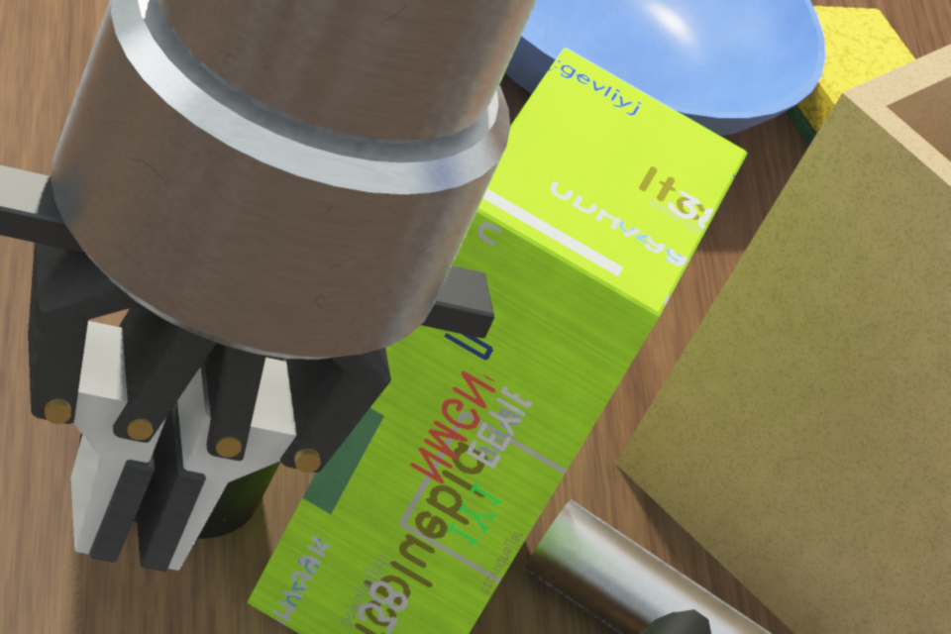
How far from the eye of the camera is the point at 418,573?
92.1 centimetres

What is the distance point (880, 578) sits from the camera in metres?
1.013

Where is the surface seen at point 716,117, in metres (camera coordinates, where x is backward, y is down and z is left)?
(-1.165, -0.074, -0.090)

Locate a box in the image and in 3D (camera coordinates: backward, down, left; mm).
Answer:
(515, 394), at (-876, 22, -11)

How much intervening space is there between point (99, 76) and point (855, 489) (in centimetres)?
53.6

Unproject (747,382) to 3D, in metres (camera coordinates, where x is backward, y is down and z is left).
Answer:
(-1.024, 0.022, -0.089)

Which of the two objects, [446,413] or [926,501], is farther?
[926,501]

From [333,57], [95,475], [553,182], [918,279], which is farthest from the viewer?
[918,279]

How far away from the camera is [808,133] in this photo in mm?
1264

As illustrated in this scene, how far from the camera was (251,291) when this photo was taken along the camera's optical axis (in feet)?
1.673

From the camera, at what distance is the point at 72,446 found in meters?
0.969

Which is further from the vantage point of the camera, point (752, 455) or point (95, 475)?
point (752, 455)

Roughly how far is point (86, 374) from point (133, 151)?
6.2 centimetres

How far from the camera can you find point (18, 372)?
983 millimetres

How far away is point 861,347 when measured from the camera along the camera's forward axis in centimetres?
99.1

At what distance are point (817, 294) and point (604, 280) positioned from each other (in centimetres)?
16.6

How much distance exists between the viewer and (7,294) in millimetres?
1008

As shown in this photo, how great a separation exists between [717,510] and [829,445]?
0.055 meters
